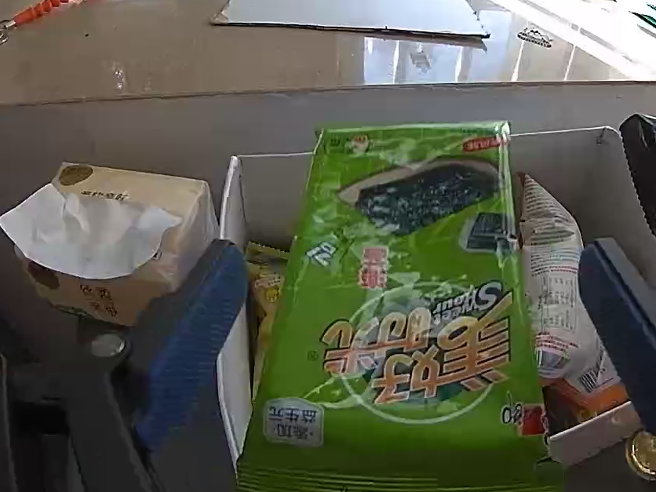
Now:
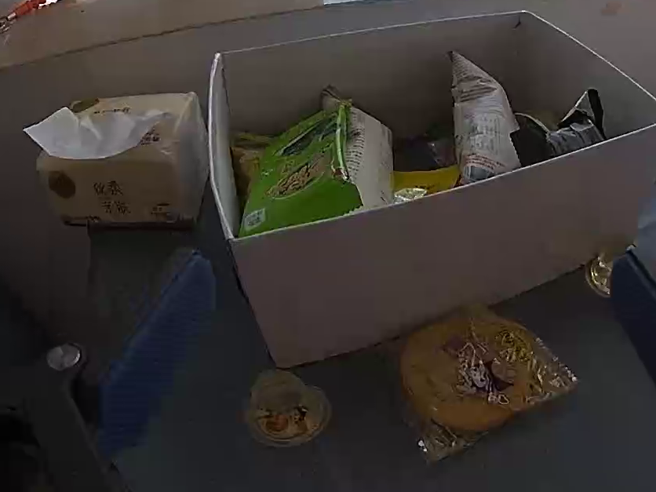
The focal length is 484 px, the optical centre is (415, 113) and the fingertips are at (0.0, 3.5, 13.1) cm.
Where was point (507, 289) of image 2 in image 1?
[544, 473]
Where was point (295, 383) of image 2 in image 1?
out of view
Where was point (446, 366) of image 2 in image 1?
out of view
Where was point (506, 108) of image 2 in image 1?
[582, 265]
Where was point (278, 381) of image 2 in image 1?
out of view
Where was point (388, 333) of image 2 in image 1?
out of view
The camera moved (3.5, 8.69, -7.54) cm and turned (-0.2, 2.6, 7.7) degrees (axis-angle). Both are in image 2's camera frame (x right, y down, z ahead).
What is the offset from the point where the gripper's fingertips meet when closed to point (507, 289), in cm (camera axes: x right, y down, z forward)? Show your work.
In image 1: (544, 473)
Lens distortion: too large to triangulate
Depth by eye ≈ 30.4 cm
Right of the camera ≈ 6.1 cm
Down from the camera ≈ 11.7 cm
From the fingertips = (right, down, depth) - fingertips = (6.1, 11.7, 30.4) - (0.0, 3.5, 13.1) = (6.1, 8.2, 17.3) cm
Between the fingers? no
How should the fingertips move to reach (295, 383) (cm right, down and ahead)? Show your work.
In image 1: out of view, so can't triangulate
Depth by eye ≈ 22.6 cm
Right of the camera ≈ -6.5 cm
Down from the camera ≈ 14.6 cm
From the fingertips = (right, down, depth) - fingertips = (-6.5, 14.6, 22.6) - (0.0, 3.5, 13.1) = (-6.5, 11.1, 9.5) cm
Between the fingers? no
